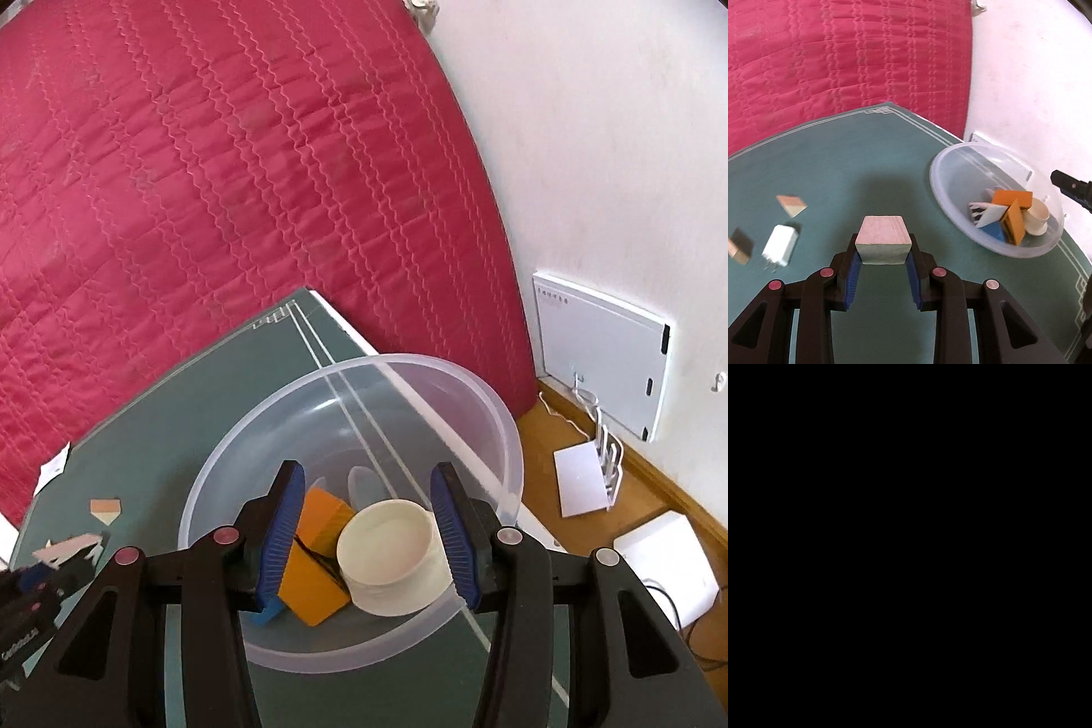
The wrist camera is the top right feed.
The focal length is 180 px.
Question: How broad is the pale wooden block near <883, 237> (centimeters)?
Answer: 3.2 centimetres

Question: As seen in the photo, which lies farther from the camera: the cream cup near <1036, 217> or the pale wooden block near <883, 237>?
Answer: The cream cup

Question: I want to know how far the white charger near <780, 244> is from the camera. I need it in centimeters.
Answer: 17.0 centimetres

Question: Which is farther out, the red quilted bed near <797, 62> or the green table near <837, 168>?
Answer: The red quilted bed

